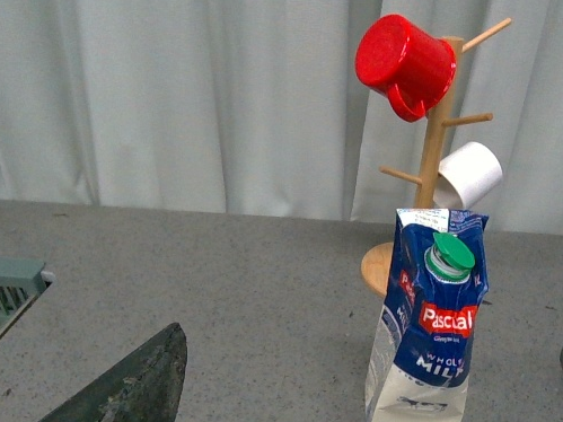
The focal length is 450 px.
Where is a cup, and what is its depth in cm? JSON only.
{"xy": [405, 64], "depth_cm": 39.3}
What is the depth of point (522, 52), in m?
0.562
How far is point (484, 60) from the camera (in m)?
0.564
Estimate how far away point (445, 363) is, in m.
0.295
